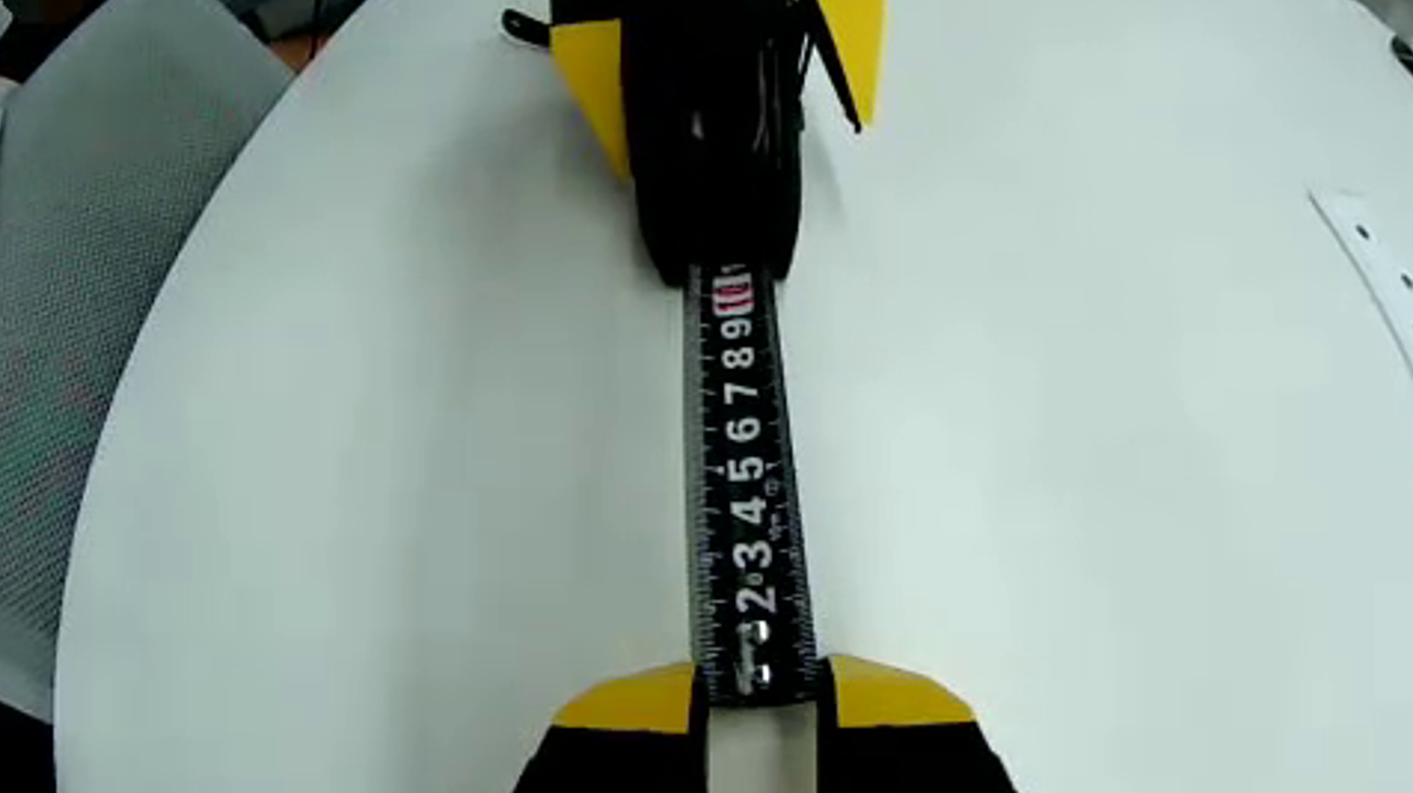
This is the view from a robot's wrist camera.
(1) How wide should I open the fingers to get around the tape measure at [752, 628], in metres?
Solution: roughly 0.022m
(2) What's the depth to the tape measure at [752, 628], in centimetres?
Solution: roughly 11.8cm
